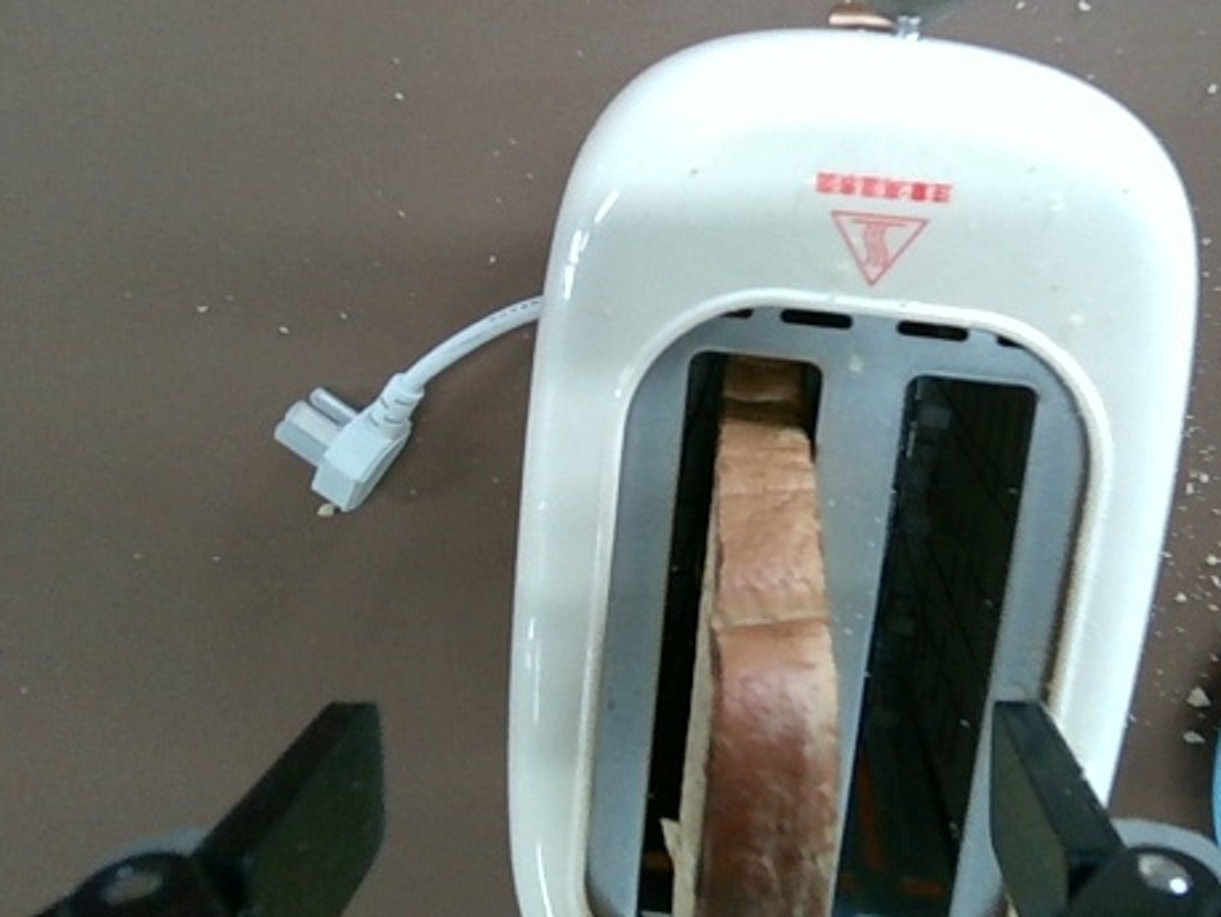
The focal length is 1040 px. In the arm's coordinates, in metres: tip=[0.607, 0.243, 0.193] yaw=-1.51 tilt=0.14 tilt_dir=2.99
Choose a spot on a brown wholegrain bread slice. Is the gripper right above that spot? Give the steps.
Brown wholegrain bread slice: at (755, 843)
Where the gripper would land: (690, 724)
Gap right in the picture ≈ 0.011 m
Gap up in the picture ≈ 0.001 m
Picture right, in the arm's axes = (cos(yaw), sin(yaw)) = (cos(-1.51), sin(-1.51)) = (0.061, -0.998)
Picture up, in the arm's axes = (-sin(yaw), cos(yaw)) = (0.998, 0.061)
Move = gap right * picture right + gap up * picture up = 0.011 * (0.061, -0.998) + 0.001 * (0.998, 0.061) = (0.002, -0.011) m
Goal = tip + move = (0.607, 0.243) + (0.002, -0.011) = (0.609, 0.232) m
Length of the move = sqrt(0.002^2 + (-0.011)^2) = 0.011 m
Lined up (within 0.02 m)? 0.011 < 0.02, so yes
